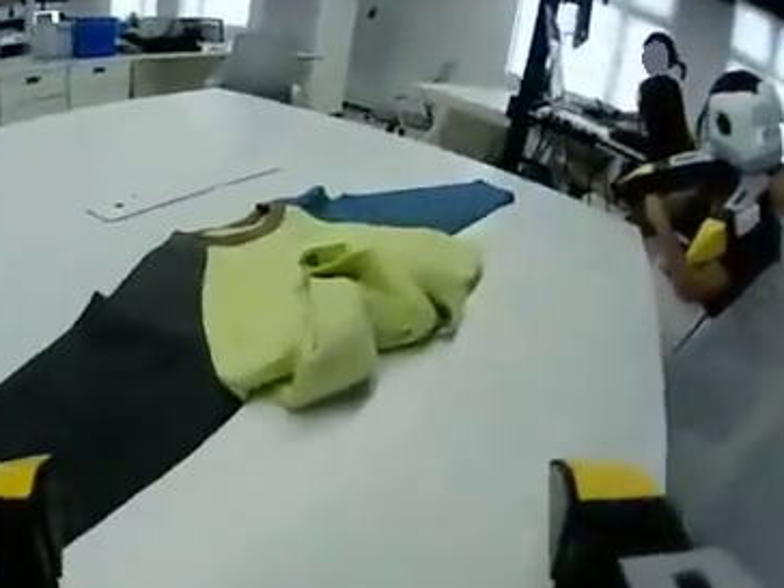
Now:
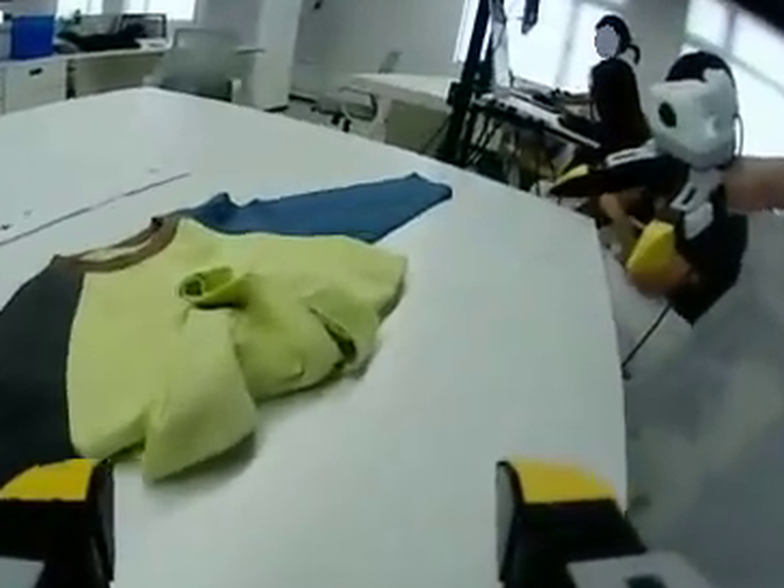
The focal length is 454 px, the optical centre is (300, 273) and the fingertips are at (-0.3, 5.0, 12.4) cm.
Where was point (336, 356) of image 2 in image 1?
[435, 320]
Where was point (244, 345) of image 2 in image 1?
[368, 304]
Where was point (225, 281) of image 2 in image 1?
[340, 255]
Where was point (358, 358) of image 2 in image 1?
[451, 324]
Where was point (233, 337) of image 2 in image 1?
[361, 295]
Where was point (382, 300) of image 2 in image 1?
[466, 280]
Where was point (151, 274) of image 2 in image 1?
[271, 248]
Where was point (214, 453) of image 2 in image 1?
[340, 389]
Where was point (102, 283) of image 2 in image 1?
[225, 254]
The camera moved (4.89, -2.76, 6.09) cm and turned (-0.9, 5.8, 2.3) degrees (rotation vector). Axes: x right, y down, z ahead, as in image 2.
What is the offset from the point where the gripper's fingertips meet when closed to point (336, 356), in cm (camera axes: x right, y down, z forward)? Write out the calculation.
Match in image 1: (435, 320)
Lens distortion: too large to triangulate
Depth by eye ≈ 29.7 cm
Right of the camera = (x − centre x) × depth ÷ focal length = (336 − 300) × 29.7 ÷ 454 = 2.4 cm
Down from the camera = (y − centre y) × depth ÷ focal length = (356 − 273) × 29.7 ÷ 454 = 5.4 cm
Offset = (right, down, depth) − fingertips = (2.4, 5.4, 29.7) − (-0.3, 5.0, 12.4) = (2.7, 0.4, 17.3) cm
Between the fingers? no
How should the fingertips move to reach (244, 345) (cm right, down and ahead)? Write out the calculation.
Match in image 1: (368, 304)
Lens distortion: small
Corrected for the turn = (368, 304) rotated by (0.9, -5.8, -2.3) degrees = (323, 295)
Shift in x = 323 − 244 = 79 px
Pixels from centre = 323 − 300 = 23 px
Depth = (focal length × move right − pixels from centre × move ahead) ÷ shift = (454 × 4.89 − 23 × 6.09) ÷ 79 = (2220.06 − 140.07) ÷ 79 = 2079.99 ÷ 79 = 26.3 cm
Right of the camera = (x − centre x) × depth ÷ focal length = (244 − 300) × 26.3 ÷ 454 = -3.2 cm
Down from the camera = (y − centre y) × depth ÷ focal length = (345 − 273) × 26.3 ÷ 454 = 4.2 cm
Offset = (right, down, depth) − fingertips = (-3.2, 4.2, 26.3) − (-0.3, 5.0, 12.4) = (-2.9, -0.8, 13.9) cm
Between the fingers? no
